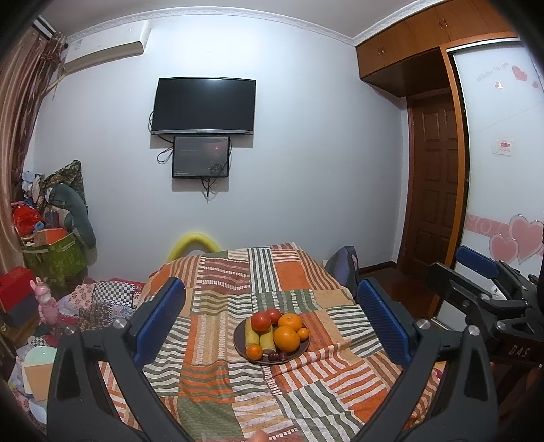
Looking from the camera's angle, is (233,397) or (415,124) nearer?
(233,397)

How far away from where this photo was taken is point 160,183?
1.324 m

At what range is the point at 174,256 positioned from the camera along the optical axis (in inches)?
55.87

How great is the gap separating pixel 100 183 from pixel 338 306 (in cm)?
169.9

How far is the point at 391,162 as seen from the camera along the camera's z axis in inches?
76.30

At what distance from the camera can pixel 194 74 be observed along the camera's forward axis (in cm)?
122.2

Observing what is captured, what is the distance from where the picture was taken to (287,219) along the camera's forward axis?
168.1cm

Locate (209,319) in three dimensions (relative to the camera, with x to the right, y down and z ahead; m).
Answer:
(-0.183, 0.290, 0.540)

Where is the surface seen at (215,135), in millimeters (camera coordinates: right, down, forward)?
(-400, -579, 1325)

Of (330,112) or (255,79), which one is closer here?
(255,79)

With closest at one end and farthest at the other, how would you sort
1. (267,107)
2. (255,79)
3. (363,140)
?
(255,79) → (267,107) → (363,140)

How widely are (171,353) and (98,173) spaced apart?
147.2 centimetres

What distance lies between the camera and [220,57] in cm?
124.2

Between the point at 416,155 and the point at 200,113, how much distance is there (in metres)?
2.140

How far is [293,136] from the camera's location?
156.0cm

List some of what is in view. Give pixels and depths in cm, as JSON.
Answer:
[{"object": "television", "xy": [203, 106], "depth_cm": 123.9}, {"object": "wooden door", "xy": [432, 190], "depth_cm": 165.4}, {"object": "striped patchwork cloth", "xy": [218, 367], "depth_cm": 35.4}]

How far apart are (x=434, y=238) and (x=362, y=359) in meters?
1.900

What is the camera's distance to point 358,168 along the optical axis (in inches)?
71.22
